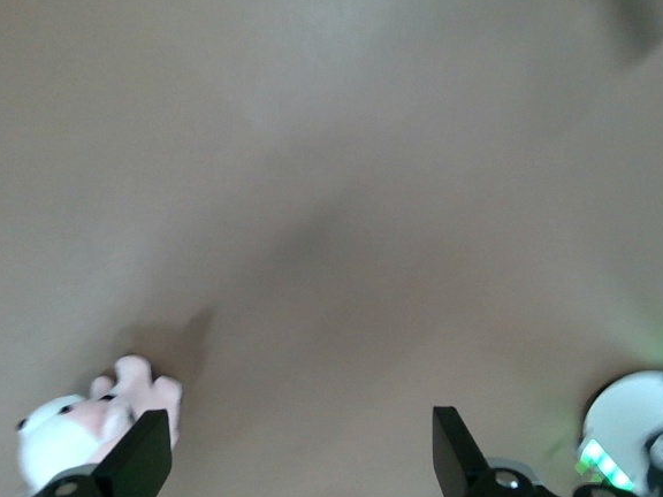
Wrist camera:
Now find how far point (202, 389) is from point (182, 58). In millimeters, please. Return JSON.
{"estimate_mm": 425}
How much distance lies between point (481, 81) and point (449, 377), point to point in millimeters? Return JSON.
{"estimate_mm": 389}
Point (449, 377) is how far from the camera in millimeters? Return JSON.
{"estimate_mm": 622}
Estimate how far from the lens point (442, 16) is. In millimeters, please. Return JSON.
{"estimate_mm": 473}
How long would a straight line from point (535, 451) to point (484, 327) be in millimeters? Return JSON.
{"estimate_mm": 240}
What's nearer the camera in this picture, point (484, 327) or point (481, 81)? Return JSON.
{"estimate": "point (481, 81)"}
